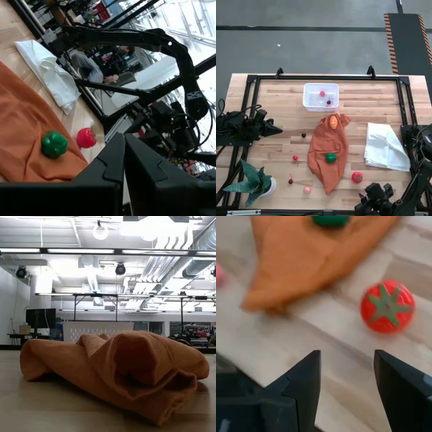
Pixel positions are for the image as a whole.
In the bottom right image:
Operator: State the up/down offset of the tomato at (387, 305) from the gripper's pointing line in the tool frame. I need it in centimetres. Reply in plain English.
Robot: Looking through the wrist camera, the vertical separation between the gripper's forward line and the tomato at (387, 305) is 0.8 centimetres up.
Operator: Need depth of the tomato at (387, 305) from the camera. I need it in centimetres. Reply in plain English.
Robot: The scene depth at the tomato at (387, 305) is 18.2 centimetres.
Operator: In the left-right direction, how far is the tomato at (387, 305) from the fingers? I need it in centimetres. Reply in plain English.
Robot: The left/right displacement of the tomato at (387, 305) relative to the tool tip is 4.1 centimetres to the right.
